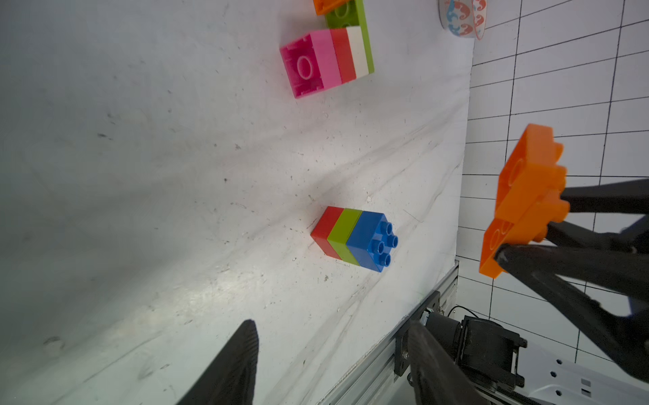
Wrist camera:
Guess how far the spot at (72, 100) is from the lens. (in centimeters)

around 8.8 centimeters

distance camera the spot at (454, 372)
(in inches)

around 2.7 inches

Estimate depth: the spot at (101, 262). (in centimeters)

around 9.8 centimeters

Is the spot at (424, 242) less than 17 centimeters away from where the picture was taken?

no

